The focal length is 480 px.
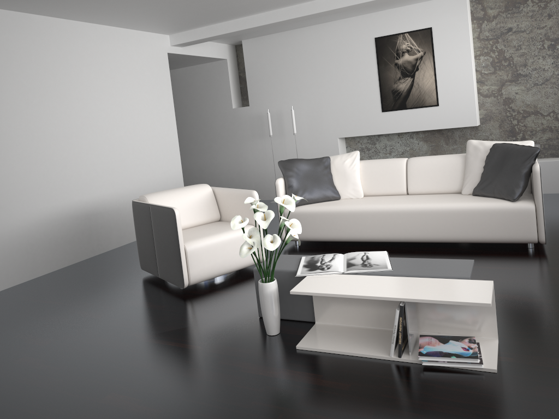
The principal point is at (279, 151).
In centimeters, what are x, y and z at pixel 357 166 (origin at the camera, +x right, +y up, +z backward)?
(78, -15, -481)

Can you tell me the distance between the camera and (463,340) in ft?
7.65

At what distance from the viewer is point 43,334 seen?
3.12 meters

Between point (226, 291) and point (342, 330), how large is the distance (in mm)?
1167

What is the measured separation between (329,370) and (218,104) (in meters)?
5.88

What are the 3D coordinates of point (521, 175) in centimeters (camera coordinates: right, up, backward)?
(188, -19, -374)

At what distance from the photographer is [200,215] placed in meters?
4.25

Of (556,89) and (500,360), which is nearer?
(500,360)

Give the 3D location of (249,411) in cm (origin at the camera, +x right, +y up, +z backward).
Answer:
(-13, -110, -204)

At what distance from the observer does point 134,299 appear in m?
3.61

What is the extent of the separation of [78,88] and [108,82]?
43 centimetres

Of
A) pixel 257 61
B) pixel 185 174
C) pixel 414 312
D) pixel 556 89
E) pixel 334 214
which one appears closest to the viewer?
pixel 414 312

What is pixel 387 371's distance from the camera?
223 cm

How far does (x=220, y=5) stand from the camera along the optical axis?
203 inches

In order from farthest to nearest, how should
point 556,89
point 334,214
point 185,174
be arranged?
1. point 185,174
2. point 556,89
3. point 334,214

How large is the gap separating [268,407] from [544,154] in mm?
5188

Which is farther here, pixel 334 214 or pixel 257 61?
pixel 257 61

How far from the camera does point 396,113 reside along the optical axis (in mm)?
6423

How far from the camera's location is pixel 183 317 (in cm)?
314

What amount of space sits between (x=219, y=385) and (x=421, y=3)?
5.31m

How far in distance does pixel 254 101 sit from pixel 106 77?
100 inches

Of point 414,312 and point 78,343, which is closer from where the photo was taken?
point 414,312

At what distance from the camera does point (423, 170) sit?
14.9ft
